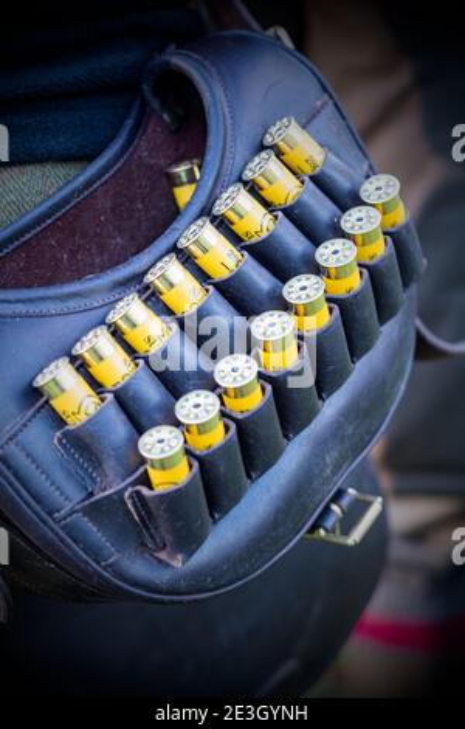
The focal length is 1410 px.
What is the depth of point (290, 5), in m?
0.936
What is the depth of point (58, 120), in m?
0.731
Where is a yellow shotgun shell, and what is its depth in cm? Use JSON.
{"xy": [67, 391], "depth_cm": 63.8}
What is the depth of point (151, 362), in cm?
65.8
